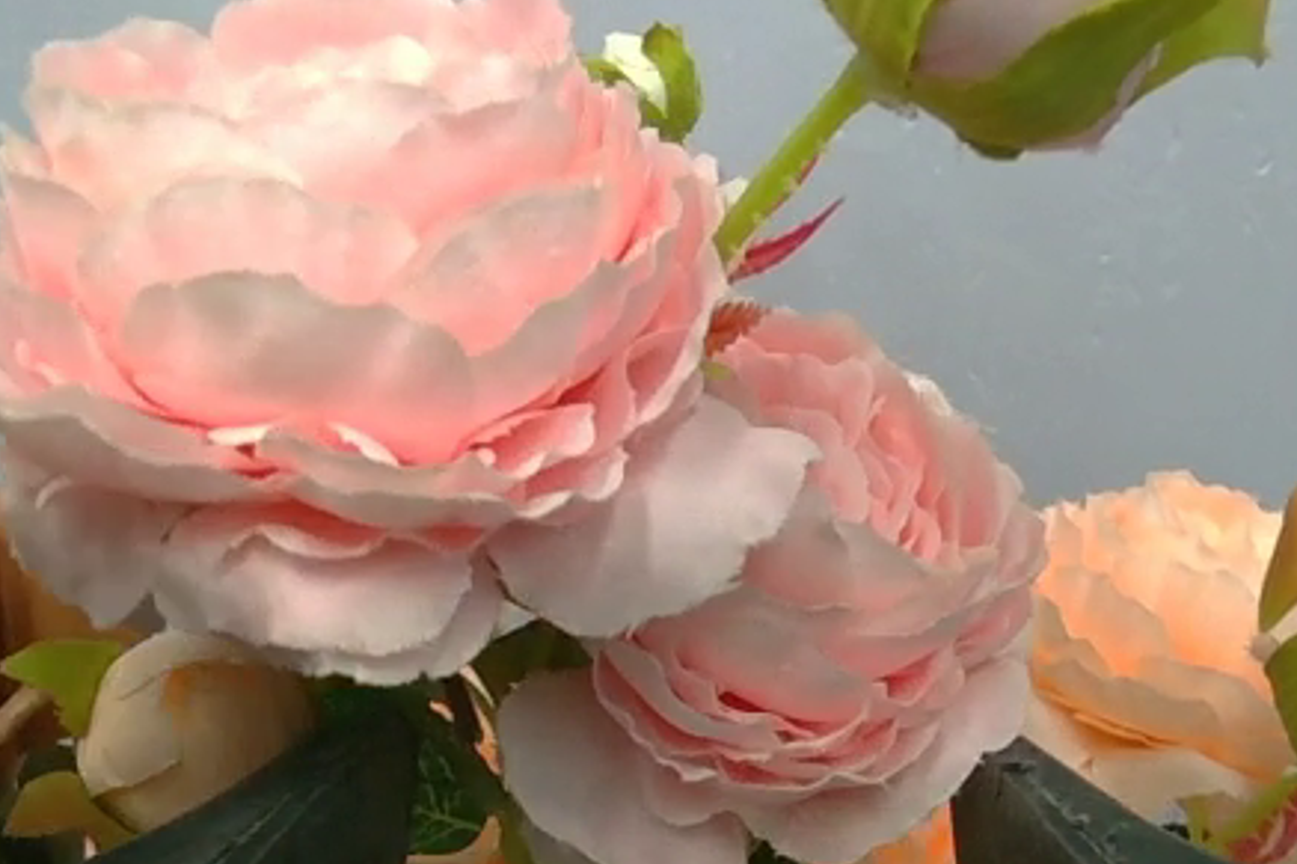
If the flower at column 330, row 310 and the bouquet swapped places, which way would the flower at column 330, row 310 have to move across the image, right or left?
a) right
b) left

a

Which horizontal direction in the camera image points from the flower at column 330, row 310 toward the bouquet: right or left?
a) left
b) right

b

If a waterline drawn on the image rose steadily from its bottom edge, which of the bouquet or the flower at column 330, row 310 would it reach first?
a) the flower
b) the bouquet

b

